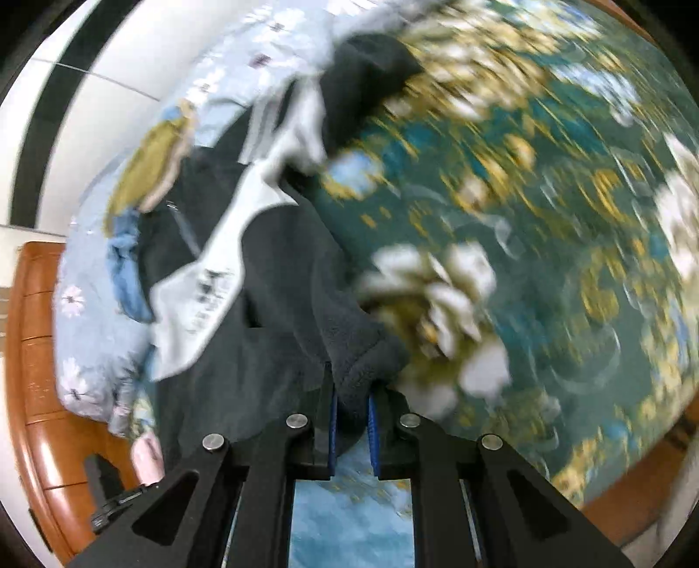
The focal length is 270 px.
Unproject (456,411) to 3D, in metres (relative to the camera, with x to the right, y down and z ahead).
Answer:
(0.092, 0.095, 0.203)

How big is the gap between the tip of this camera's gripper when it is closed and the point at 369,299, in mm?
130

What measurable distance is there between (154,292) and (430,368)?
0.421 metres

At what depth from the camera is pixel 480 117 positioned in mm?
202

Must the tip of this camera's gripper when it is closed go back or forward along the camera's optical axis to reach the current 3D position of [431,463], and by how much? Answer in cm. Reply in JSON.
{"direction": "back", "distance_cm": 7.4}

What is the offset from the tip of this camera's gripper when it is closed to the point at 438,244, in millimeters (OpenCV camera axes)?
(77, -86, 94)

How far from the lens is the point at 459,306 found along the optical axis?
0.210m

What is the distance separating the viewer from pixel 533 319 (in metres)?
0.179

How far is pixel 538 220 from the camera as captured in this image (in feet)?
0.589

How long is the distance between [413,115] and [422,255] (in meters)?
0.165

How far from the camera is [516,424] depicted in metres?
0.176

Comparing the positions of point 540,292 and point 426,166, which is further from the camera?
point 426,166

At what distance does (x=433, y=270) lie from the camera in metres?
0.224

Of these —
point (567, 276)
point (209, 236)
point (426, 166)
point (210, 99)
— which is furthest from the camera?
point (210, 99)

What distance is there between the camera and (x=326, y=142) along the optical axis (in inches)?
10.55

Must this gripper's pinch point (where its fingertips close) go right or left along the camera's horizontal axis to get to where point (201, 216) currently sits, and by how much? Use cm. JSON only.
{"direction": "left", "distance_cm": 21.6}

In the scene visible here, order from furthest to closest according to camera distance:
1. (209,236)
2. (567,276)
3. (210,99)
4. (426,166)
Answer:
(210,99)
(209,236)
(426,166)
(567,276)

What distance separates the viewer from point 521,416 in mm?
175

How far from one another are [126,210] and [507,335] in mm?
674

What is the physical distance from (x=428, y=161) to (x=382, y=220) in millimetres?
77

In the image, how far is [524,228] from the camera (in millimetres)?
186

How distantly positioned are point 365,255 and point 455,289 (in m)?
0.092

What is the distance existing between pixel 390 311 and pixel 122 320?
672 mm

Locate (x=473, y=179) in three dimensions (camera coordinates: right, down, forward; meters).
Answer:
(0.114, -0.110, 0.208)

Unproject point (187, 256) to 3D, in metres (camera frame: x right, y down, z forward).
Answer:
(-0.243, -0.067, 0.348)

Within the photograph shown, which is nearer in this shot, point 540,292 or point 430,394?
point 540,292

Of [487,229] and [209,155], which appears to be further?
[209,155]
